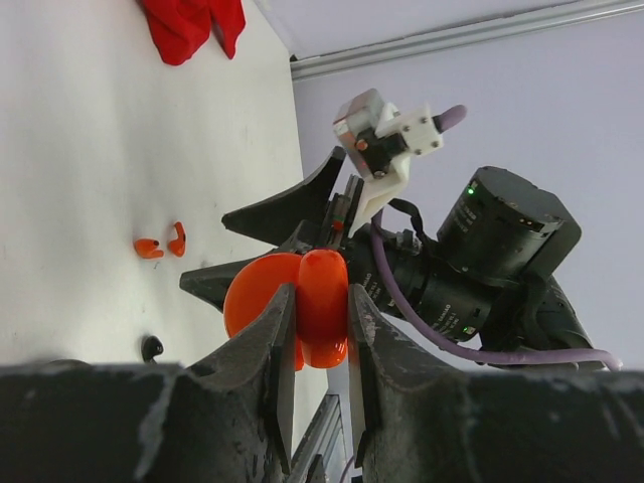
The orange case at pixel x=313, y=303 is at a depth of 14.0 cm.
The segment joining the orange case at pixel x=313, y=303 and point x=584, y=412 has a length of 11.2 cm.
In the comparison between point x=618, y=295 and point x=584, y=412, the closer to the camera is point x=584, y=412.
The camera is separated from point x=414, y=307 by 26.3 cm.
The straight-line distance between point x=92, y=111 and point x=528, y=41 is 80.8 cm.
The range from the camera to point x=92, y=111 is 26.6 cm.
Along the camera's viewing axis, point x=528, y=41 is 76.6 cm out.
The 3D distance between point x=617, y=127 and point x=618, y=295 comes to 32.5 cm.
